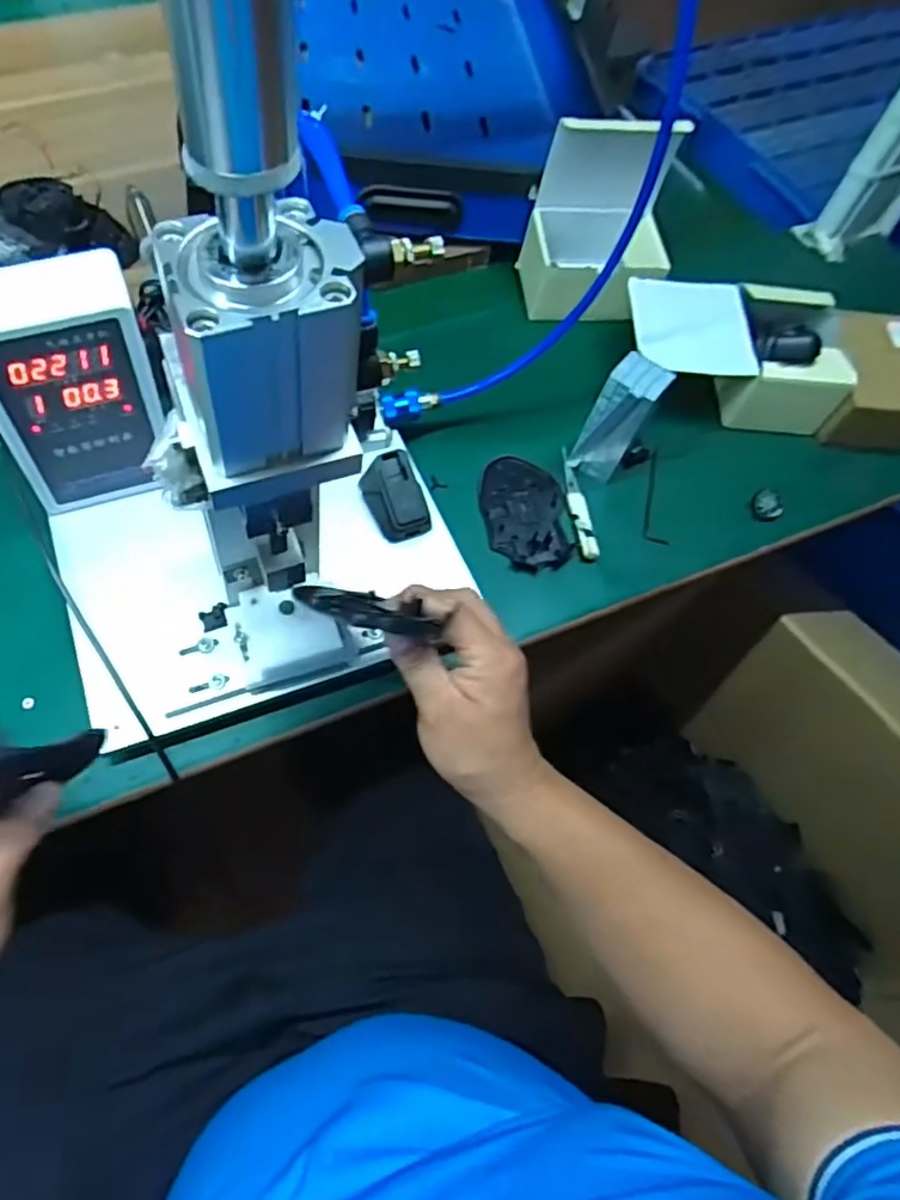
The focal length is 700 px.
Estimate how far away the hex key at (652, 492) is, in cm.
62.3
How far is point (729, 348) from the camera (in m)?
0.61
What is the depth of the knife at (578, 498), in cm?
61.2
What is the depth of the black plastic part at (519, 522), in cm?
60.8
